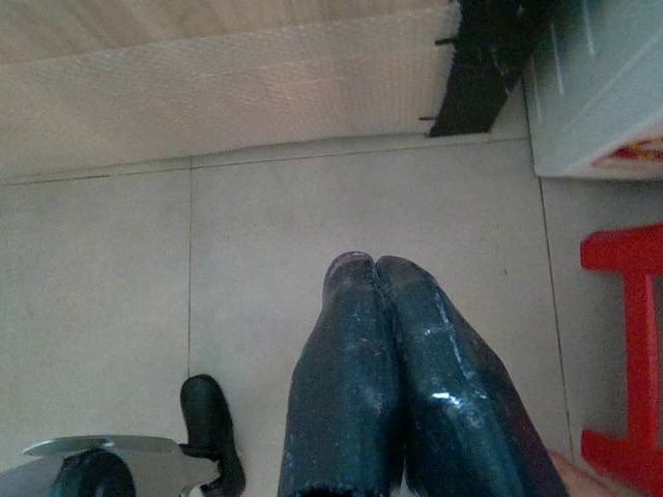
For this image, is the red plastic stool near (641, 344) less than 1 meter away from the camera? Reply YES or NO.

YES

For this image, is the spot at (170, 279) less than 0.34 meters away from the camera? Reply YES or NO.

NO

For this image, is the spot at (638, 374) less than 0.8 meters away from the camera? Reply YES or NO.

YES

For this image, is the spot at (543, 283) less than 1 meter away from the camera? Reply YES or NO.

YES

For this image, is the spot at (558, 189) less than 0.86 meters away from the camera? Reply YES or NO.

YES

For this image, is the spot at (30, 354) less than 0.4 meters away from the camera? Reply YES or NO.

NO

